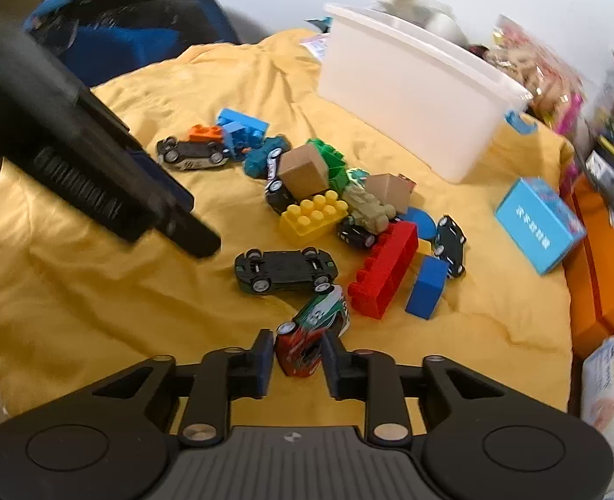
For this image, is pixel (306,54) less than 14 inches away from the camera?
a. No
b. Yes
a.
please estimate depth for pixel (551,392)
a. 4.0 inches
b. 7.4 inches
b.
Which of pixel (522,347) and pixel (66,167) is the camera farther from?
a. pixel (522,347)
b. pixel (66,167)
a.
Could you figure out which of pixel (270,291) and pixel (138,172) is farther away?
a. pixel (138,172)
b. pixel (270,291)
b.
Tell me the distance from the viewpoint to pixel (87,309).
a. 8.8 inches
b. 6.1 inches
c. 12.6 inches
b.
